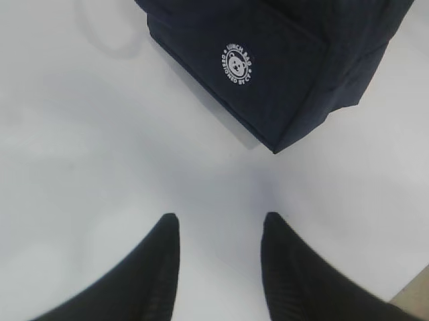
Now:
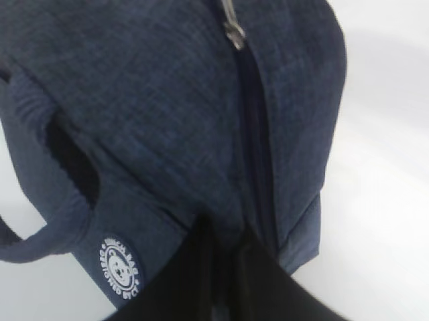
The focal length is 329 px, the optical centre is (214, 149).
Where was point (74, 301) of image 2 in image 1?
[188, 120]
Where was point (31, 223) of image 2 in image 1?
[152, 66]
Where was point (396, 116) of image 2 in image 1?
out of view
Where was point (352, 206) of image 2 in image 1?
[383, 93]
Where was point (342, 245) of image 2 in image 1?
[370, 116]
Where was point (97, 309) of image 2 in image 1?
[204, 127]
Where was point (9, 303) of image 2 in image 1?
[142, 116]
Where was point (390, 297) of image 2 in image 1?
[394, 150]
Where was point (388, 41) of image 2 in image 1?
out of view
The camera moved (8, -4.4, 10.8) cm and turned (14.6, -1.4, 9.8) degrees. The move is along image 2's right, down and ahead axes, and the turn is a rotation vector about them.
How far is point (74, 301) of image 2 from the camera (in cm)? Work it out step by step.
In image 1: (188, 120)
Lens distortion: small
With the camera's turn undone = (188, 120) rotated by (-14.6, 1.4, -9.8) degrees = (198, 208)
Parallax in x = 198 - 74 = 124 px
Pixels from centre = 198 - 214 = -16 px
Depth = (focal length * move right - pixels from centre * move ahead) / parallax = (329 * 8 - (-16) * 10.8) / 124 = (2632 - (-172.8)) / 124 = 2804.8 / 124 = 22.6 cm
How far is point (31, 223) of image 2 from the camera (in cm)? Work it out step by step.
In image 1: (152, 66)
Lens distortion: small
With the camera's turn undone = (152, 66) rotated by (-14.6, 1.4, -9.8) degrees = (156, 162)
Parallax in x = 156 - 31 = 125 px
Pixels from centre = 156 - 214 = -58 px
Depth = (focal length * move right - pixels from centre * move ahead) / parallax = (329 * 8 - (-58) * 10.8) / 125 = (2632 - (-626.4)) / 125 = 3258.4 / 125 = 26.1 cm
